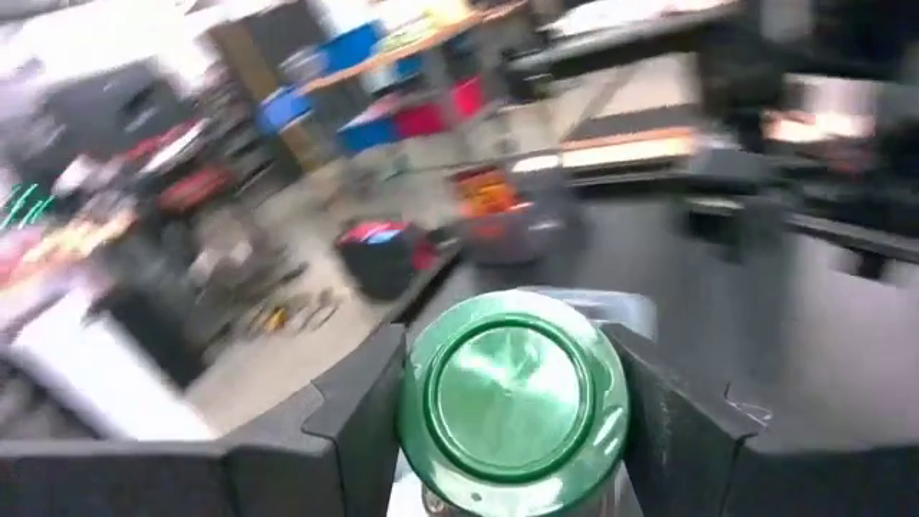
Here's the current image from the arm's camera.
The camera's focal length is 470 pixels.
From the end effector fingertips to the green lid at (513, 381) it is two centimetres.
